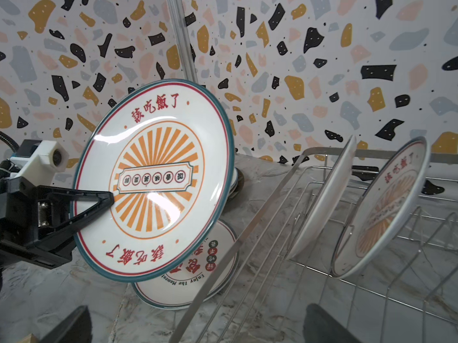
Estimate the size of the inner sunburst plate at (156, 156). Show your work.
Actual span ≈ 19.4 cm
Edges: (103, 275), (201, 87)
Span in pixels = √((201 - 103)² + (275 - 87)²) = 212 px
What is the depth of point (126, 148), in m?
0.267
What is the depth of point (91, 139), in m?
0.276
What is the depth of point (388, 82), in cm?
39.5
